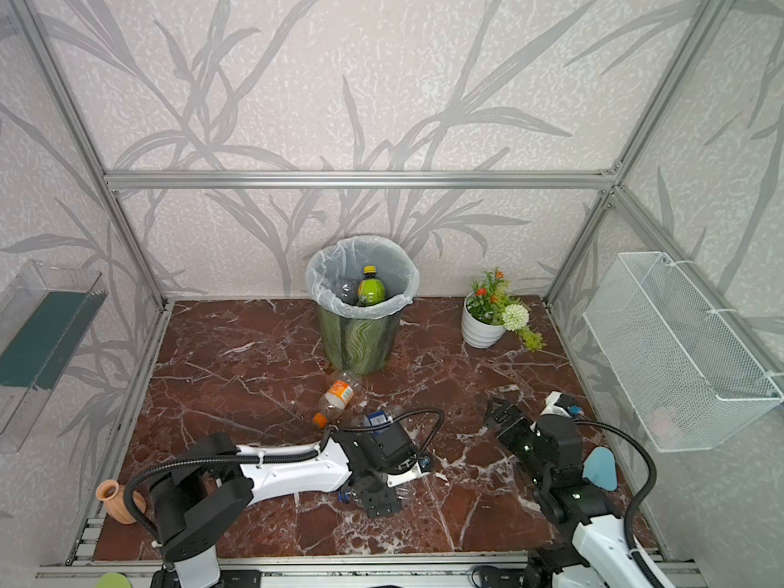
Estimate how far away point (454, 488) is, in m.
0.877
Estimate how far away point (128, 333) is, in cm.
111.6
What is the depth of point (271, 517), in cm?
84.3
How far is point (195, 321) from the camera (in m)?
1.183
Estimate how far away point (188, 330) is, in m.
1.160
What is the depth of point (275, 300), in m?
1.232
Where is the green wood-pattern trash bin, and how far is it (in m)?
(357, 347), 0.962 m
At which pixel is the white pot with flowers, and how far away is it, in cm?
(491, 309), 102.9 cm
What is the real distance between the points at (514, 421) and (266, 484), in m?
0.474
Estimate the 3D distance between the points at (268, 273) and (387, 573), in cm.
82.0
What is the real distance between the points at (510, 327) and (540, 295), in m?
0.344
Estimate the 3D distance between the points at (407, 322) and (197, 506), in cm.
83.7
